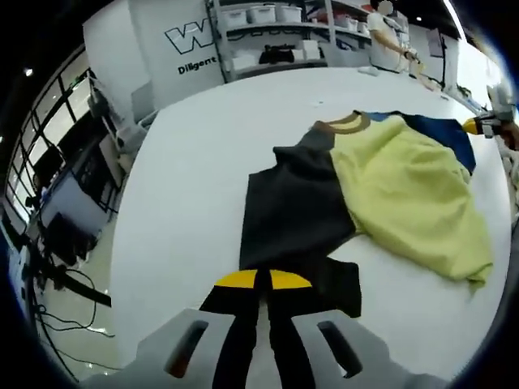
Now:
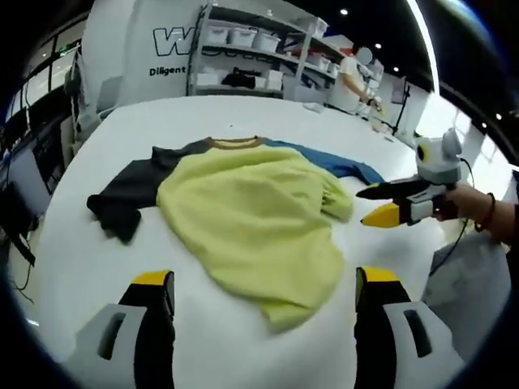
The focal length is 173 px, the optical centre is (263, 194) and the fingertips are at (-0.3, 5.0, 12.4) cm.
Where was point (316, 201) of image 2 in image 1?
[460, 174]
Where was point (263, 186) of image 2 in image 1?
[430, 171]
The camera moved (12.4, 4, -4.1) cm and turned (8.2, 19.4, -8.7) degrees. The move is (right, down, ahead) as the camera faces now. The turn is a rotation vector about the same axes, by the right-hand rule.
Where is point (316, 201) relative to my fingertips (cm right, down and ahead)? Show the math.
Same point in image 1: (460, 174)
Lens distortion: too large to triangulate
Depth ≈ 21.9 cm
Right of the camera ≈ 7.0 cm
Down from the camera ≈ 0.9 cm
Offset = (right, down, depth) - fingertips = (7.0, 0.9, 21.9) - (-0.3, 5.0, 12.4) = (7.3, -4.1, 9.5) cm
Between the fingers? no
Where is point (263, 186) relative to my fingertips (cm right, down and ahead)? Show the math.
Same point in image 1: (430, 171)
Lens distortion: too large to triangulate
Depth ≈ 22.2 cm
Right of the camera = (x - centre x) × depth / focal length = (263 - 263) × 22.2 / 173 = 0.0 cm
Down from the camera = (y - centre y) × depth / focal length = (186 - 194) × 22.2 / 173 = -1.0 cm
Offset = (right, down, depth) - fingertips = (0.0, -1.0, 22.2) - (-0.3, 5.0, 12.4) = (0.3, -6.0, 9.8) cm
Between the fingers? no
